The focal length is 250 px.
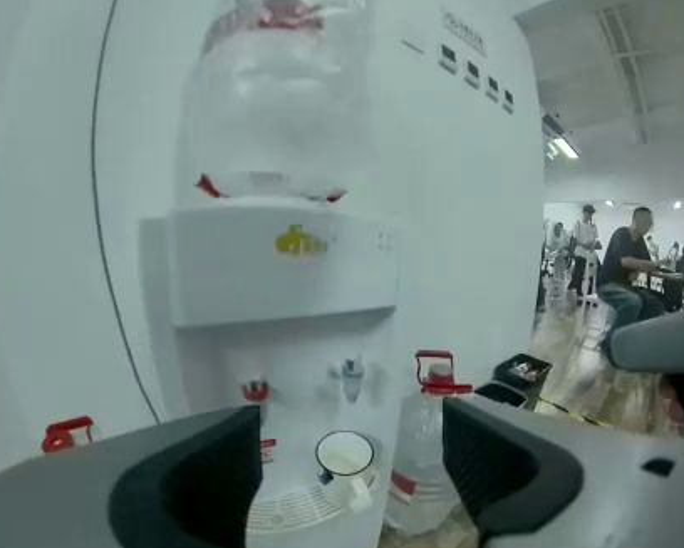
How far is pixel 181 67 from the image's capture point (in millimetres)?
342

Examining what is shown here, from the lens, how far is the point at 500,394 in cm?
88.7

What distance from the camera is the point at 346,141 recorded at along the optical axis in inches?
11.76

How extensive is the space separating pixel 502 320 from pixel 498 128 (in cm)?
79.6

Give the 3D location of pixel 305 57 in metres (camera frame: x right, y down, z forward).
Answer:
(-0.044, -0.249, 0.239)

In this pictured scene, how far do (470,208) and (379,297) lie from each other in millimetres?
654

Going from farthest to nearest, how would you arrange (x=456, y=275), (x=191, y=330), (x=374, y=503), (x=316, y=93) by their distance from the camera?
(x=456, y=275) → (x=374, y=503) → (x=316, y=93) → (x=191, y=330)

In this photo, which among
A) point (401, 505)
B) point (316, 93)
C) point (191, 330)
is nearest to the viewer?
point (191, 330)

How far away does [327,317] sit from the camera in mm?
295

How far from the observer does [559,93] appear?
8.838 ft

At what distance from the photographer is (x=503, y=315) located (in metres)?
0.961

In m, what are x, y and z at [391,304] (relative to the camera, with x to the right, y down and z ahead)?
(0.059, 0.036, 0.299)

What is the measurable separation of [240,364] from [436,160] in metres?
0.709

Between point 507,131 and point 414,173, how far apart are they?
2.013 ft

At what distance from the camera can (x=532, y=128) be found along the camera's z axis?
0.963m

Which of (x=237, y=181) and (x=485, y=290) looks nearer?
(x=237, y=181)

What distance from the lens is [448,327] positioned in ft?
2.505

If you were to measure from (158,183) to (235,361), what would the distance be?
33.5 centimetres

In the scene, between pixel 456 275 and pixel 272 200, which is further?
pixel 456 275

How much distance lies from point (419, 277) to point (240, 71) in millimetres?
603

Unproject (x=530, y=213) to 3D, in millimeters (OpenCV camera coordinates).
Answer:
(883, -290, 1001)

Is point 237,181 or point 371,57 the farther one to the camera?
point 371,57

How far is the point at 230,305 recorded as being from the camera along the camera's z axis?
21.4 centimetres
